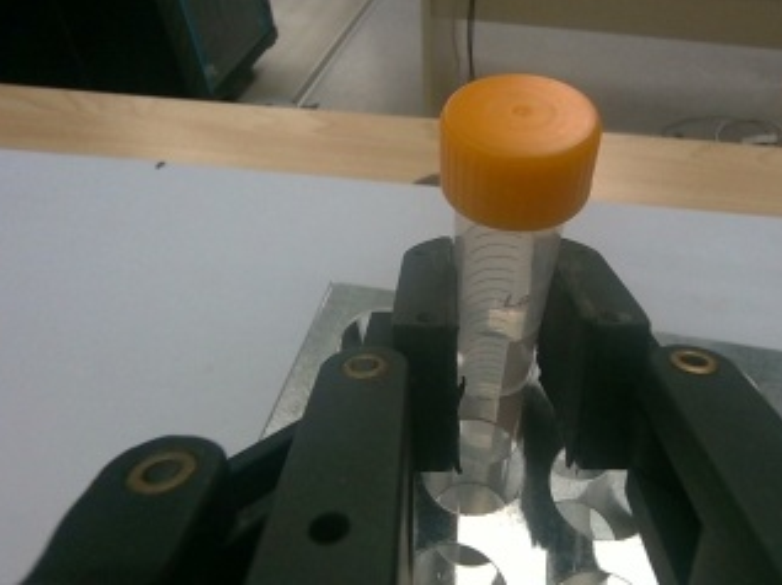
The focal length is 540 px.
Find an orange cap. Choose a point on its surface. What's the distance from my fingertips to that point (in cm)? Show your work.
Where the fingertips would meet: pixel (501, 321), depth ~ 11.2 cm
Orange cap: pixel (520, 121), depth ~ 5.9 cm
Ahead = object depth - fingertip depth = 5.9 - 11.2 = -5.3 cm
Right of the fingertips ~ -0.2 cm
Down from the fingertips ~ -2.5 cm
Total distance = sqrt(ahead**2 + right**2 + down**2) = sqrt((-5.3)**2 + (-0.2)**2 + (-2.5)**2) = 5.9 cm
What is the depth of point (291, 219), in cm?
25.5
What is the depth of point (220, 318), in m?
0.213
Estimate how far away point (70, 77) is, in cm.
114.6
